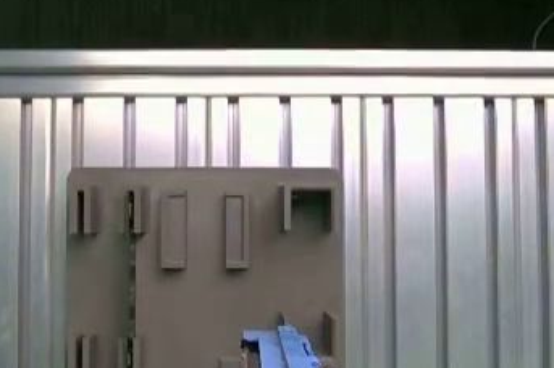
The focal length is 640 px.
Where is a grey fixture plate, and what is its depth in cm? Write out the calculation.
Pixel: (204, 276)
Opposite edges: (66, 317), (339, 319)
Apparent size = sqrt((339 - 66)^2 + (319 - 317)^2) = 273 px
Physical size ≈ 20.1 cm
Distance from the camera = focal length * physical size / apparent size = 640 * 20.1 / 273 = 47.1 cm
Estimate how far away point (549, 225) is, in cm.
49.4
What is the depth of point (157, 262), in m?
0.472
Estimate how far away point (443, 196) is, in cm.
49.4
